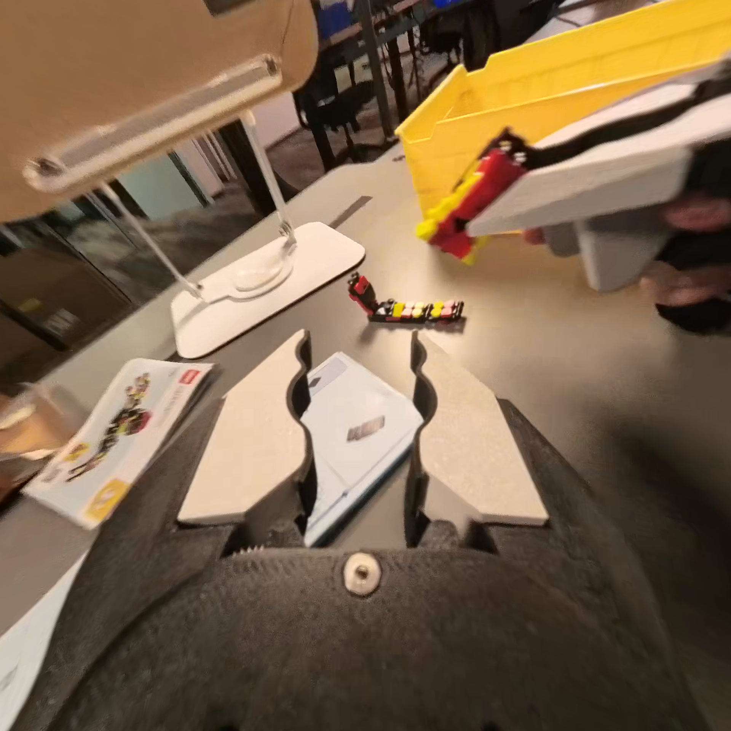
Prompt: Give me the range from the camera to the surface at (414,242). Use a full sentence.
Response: The surface at (414,242) has a depth from the camera of 33.5 cm.

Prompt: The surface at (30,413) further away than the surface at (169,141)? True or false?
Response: true

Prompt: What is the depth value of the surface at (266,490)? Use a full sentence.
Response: The surface at (266,490) has a depth from the camera of 6.7 cm.

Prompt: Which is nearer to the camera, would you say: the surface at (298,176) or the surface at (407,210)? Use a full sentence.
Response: Out of the surface at (298,176) and the surface at (407,210), closest to the camera is the surface at (407,210).

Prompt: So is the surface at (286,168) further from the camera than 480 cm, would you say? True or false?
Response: false

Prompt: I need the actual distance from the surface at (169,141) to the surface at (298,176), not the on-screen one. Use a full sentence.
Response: distance from the surface at (169,141) to the surface at (298,176) is roughly 345.4 cm

